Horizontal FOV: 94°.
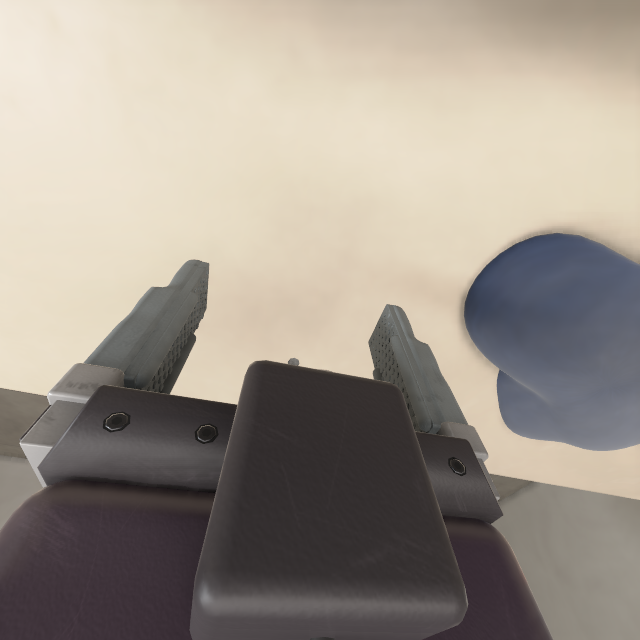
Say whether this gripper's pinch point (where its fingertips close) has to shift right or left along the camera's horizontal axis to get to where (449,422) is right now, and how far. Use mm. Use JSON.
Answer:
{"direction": "right", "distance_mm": 55}

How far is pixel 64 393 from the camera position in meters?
0.071

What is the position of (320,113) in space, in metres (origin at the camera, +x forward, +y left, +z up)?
(0.176, 0.000, 0.122)

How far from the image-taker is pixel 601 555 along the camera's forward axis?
166.8 cm

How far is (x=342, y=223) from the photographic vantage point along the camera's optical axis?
0.712 ft

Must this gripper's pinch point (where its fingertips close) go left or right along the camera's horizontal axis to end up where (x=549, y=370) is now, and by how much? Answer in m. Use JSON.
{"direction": "right", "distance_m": 0.227}

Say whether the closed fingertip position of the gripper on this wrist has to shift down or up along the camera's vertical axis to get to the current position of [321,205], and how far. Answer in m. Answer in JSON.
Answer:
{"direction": "up", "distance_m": 0.073}

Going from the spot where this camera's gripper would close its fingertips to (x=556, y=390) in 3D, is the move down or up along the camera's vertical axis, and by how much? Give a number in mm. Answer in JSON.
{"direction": "down", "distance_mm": 78}

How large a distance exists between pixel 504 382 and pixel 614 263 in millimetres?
151

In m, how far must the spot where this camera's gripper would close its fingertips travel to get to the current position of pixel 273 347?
0.149

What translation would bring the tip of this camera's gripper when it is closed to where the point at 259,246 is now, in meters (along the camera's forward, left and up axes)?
(0.072, 0.035, 0.050)

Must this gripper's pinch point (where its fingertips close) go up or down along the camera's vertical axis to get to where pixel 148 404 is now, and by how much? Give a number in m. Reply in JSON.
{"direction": "down", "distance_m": 0.026}

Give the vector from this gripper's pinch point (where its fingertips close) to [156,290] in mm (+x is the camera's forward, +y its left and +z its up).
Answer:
(-45, 50, 4)

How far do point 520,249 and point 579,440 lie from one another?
0.921 feet

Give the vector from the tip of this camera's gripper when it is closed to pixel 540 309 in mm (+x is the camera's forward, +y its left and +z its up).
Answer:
(80, -189, 1)

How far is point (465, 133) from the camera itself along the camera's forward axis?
0.180 metres

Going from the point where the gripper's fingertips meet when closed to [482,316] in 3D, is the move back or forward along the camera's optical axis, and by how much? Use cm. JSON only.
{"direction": "forward", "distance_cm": 9.4}

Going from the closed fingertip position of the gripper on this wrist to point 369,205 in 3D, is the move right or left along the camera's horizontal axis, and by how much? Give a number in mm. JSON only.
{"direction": "right", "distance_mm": 47}

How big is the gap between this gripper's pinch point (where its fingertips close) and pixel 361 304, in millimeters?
116

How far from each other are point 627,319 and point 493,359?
0.327 feet
